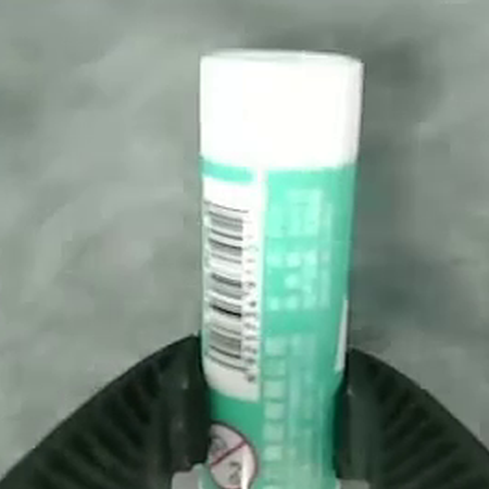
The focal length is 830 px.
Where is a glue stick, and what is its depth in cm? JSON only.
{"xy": [278, 112], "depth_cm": 10.0}
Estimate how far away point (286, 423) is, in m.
0.115
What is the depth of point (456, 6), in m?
0.119
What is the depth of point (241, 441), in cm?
11.6
